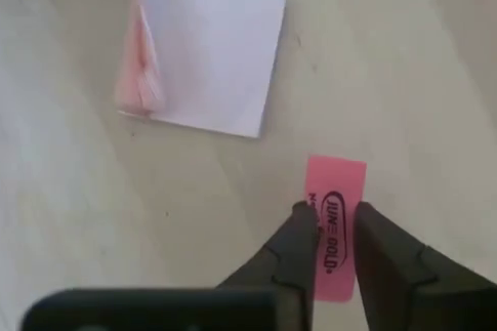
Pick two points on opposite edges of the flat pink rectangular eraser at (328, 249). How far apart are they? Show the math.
Actual size ~ 4.3 cm
Opposite edges: (323, 300), (337, 158)
Size in pixels = sqrt((337 - 323)**2 + (300 - 158)**2) = 143 px
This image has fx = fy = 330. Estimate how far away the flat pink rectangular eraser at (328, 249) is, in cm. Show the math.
Distance = focal length * actual size / size in pixels = 330 * 4.3 / 143 = 9.9 cm
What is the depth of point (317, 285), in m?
0.102
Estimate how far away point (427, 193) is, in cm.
17.4
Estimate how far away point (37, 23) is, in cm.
17.6
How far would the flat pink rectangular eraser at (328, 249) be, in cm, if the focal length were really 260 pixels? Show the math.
Distance = focal length * actual size / size in pixels = 260 * 4.3 / 143 = 7.8 cm
